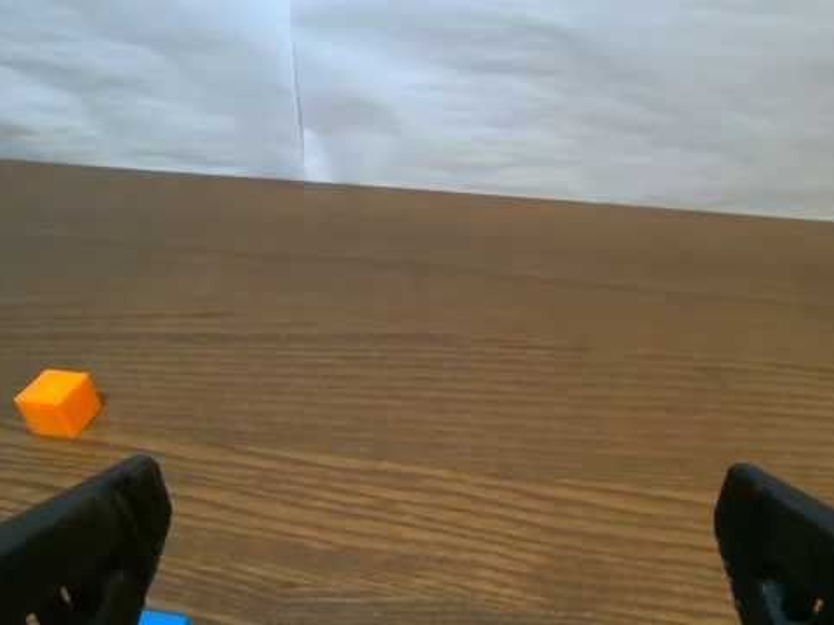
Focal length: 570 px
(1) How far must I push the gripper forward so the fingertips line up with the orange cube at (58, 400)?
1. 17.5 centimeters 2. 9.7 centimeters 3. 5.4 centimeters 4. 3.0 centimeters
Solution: 1.
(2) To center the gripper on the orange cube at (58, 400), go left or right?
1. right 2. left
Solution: 2.
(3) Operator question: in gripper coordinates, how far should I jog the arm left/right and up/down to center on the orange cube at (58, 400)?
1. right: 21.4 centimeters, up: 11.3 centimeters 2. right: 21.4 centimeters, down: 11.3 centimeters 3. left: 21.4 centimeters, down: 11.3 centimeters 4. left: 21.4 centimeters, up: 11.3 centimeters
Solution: 3.
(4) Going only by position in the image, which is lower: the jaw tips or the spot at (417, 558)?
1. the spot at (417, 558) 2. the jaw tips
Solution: 1.
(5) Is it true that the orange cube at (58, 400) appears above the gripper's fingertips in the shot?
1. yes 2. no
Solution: 1.
